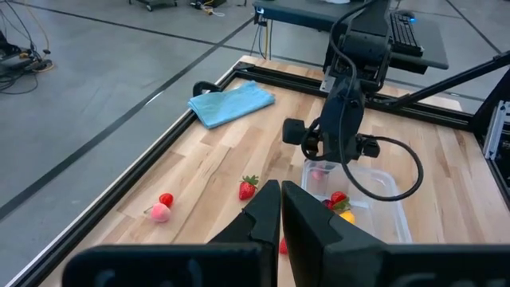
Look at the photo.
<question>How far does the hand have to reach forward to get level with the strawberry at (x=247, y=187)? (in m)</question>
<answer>Roughly 0.304 meters.</answer>
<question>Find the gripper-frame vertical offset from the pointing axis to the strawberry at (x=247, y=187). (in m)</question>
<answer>Go 0.169 meters down.</answer>
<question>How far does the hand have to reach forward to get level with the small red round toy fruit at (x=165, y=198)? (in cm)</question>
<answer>27.1 centimeters more.</answer>
